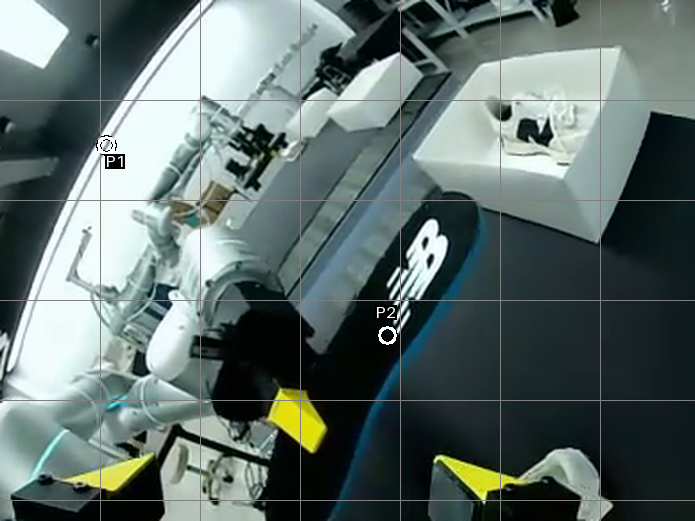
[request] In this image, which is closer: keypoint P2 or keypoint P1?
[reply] keypoint P2
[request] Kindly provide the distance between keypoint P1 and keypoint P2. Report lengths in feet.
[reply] 15.8 ft
